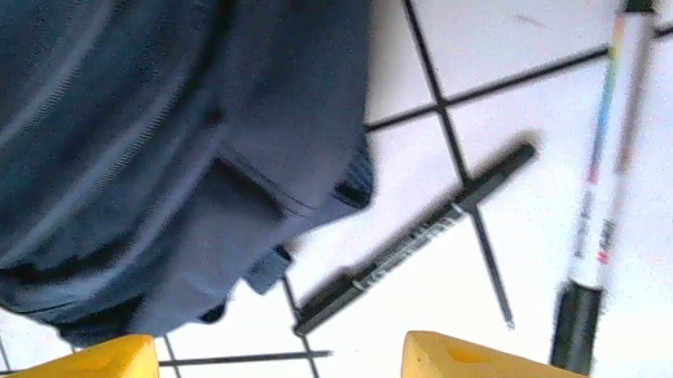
If the white-barrelled pen at pixel x=603, y=168 tows the slim black pen at pixel x=416, y=237 behind it, which way is the pair heading in the image, left or right? Answer: right
To move the white-barrelled pen at pixel x=603, y=168 toward the frame edge it is already nearest, should the wrist yaw left or right? Answer: left
Calling sorted(objects, key=lambda o: o.y) on pixel coordinates with y pointing down, which is first, the slim black pen at pixel x=416, y=237 or the white-barrelled pen at pixel x=603, y=168? Answer: the white-barrelled pen
